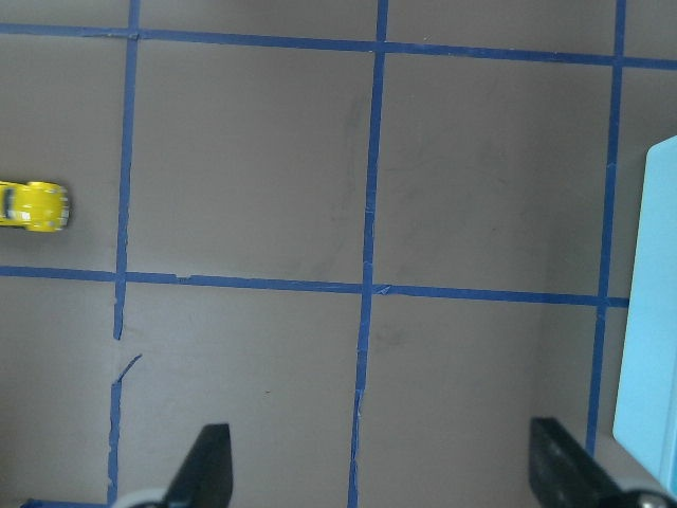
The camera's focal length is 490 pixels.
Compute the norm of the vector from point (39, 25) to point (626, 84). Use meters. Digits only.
0.584

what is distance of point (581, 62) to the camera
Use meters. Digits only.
0.485

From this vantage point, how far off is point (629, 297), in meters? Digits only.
0.496

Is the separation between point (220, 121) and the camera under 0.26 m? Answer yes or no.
No.

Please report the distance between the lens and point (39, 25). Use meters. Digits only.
0.477

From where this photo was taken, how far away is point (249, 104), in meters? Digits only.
0.483

